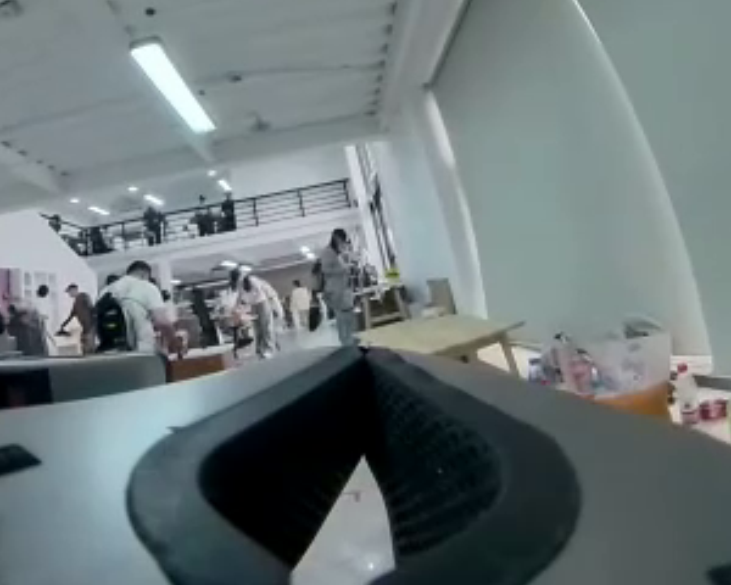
Q1. Estimate the camera's range to the point at (449, 322). Report lengths in feet. Leave out the unit.
A1. 8.1

Q2. The point at (135, 37) nearer to the lens than the point at (28, 108)?
A2. yes

Q3. Next: the point at (466, 266) or the point at (179, 40), which is closer to the camera?
A3. point at (179, 40)

